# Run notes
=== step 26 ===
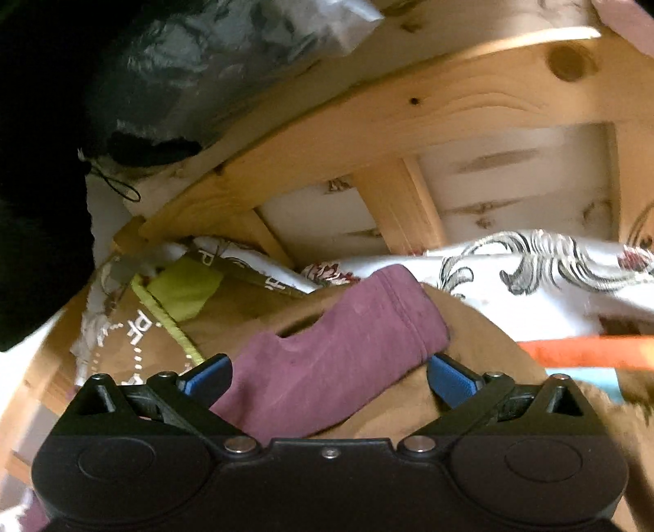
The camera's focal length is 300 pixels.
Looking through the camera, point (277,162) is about 0.207 m away.
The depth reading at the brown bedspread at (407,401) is 0.132 m.
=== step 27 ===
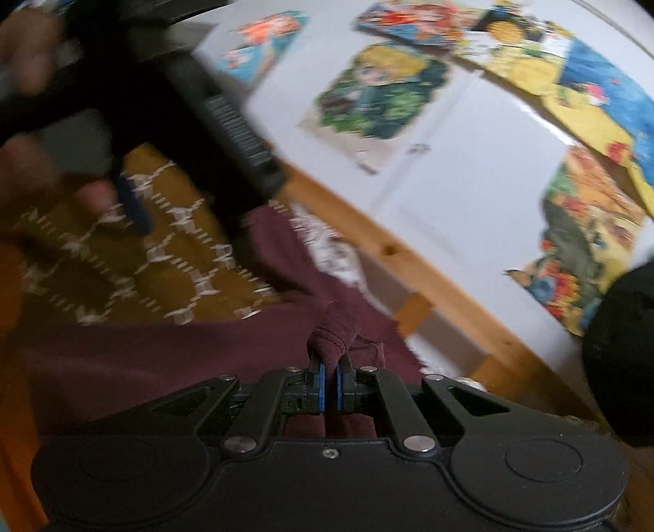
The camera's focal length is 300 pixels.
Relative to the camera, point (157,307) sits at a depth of 0.249 m.
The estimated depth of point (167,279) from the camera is 0.280 m.
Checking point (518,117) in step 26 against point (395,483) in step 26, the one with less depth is point (395,483) in step 26.
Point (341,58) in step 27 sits 0.634 m from the camera.
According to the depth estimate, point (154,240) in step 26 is 0.371 m from the camera.
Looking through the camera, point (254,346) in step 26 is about 0.192 m away.
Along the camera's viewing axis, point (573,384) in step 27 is 0.459 m out.
